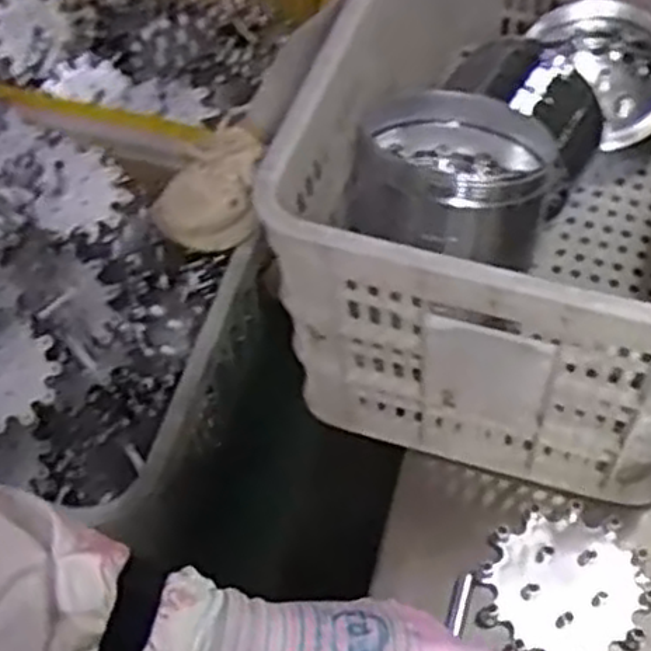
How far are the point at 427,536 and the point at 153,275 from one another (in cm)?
67.2

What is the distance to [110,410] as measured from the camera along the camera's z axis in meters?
1.423

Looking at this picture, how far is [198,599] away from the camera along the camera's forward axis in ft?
1.544

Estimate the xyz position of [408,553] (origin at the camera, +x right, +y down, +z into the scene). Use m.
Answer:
(0.077, 0.212, 0.867)

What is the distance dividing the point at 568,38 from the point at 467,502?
513mm

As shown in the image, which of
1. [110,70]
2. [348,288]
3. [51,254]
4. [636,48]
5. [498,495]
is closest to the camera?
[348,288]

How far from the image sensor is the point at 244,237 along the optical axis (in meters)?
1.366

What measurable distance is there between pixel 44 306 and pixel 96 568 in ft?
3.095

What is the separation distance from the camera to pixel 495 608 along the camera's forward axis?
755 millimetres

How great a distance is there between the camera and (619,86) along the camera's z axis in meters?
1.022

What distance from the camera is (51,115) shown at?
163.0 cm

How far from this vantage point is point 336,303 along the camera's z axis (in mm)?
709

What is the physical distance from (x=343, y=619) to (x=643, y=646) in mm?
374

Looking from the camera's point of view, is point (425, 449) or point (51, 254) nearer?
point (425, 449)

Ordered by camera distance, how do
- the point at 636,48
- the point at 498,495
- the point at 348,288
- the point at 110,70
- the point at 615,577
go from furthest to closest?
the point at 110,70 → the point at 636,48 → the point at 498,495 → the point at 615,577 → the point at 348,288

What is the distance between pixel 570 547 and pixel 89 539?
0.459 metres

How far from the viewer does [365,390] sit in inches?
31.80

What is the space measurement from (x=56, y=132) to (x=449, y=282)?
3.606ft

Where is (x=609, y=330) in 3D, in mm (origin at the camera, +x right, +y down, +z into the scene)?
(185, 3, 608)

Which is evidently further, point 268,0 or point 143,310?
point 268,0

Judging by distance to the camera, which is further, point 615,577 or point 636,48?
point 636,48

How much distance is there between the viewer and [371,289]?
671mm

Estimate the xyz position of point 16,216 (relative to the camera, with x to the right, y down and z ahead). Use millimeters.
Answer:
(-396, -136, 1316)
